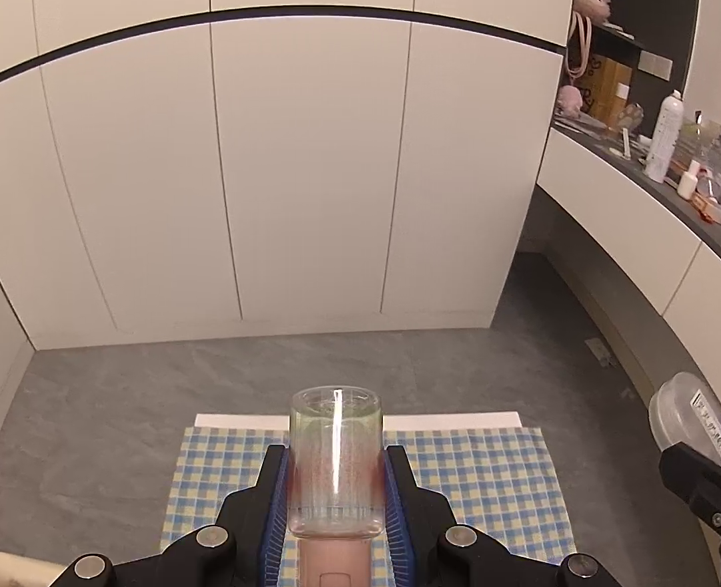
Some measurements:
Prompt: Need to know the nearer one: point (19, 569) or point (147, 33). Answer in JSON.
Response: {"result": "point (19, 569)"}

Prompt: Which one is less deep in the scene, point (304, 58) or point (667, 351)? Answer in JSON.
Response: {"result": "point (304, 58)"}

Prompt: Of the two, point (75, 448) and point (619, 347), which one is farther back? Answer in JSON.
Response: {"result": "point (619, 347)"}

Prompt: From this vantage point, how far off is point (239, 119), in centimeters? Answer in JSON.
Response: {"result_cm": 93.8}

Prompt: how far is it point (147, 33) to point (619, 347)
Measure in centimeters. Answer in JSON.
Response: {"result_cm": 191.6}

